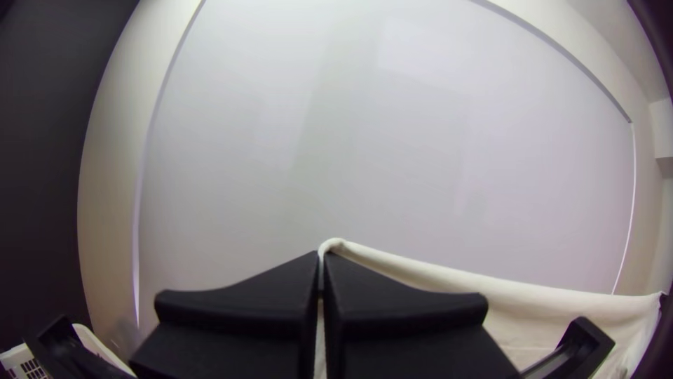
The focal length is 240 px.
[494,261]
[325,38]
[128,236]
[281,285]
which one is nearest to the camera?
[281,285]

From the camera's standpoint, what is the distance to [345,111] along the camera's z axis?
501mm

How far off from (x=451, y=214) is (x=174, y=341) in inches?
20.98

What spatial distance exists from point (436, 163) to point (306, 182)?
282mm

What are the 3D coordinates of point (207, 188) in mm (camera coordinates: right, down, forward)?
(-277, -14, 555)

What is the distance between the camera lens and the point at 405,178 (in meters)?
0.481

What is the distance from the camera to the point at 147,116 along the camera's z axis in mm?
607

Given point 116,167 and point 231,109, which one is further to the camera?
point 116,167

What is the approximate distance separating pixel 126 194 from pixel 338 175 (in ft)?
2.302

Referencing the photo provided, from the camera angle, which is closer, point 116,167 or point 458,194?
point 458,194

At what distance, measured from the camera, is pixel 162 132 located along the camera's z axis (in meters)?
0.590

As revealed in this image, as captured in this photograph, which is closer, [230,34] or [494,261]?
[494,261]

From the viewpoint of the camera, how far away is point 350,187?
499 millimetres

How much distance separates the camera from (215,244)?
55.1 centimetres

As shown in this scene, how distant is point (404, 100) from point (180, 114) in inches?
23.13

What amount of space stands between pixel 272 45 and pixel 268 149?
0.938 ft

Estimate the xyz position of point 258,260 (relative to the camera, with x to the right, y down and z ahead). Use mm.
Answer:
(-141, 153, 532)

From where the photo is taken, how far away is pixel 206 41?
569mm

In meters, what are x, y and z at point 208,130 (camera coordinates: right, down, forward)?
(-0.284, -0.163, 0.557)

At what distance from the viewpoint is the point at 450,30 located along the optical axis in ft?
1.501

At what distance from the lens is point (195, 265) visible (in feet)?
1.849

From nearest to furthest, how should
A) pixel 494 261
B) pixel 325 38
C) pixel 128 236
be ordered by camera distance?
pixel 494 261 → pixel 325 38 → pixel 128 236

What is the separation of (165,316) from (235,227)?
53.2 cm
